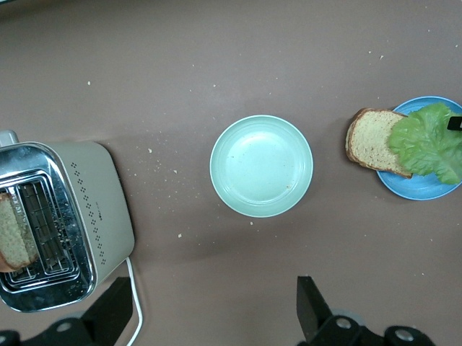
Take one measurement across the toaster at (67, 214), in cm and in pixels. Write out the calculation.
Real span ≈ 24.2 cm
Edge pixels: (67, 143), (67, 304)
Span in the image = 304 - 143 = 161 px
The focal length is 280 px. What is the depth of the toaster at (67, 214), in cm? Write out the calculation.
Distance from the camera = focal length * real span / span in the image = 280 * 24.2 / 161 = 42.1 cm
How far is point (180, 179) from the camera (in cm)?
56.7
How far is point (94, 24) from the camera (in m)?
0.534
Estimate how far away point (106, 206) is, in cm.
48.0
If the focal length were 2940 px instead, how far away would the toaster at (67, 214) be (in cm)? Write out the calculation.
Distance from the camera = focal length * real span / span in the image = 2940 * 24.2 / 161 = 441.9 cm
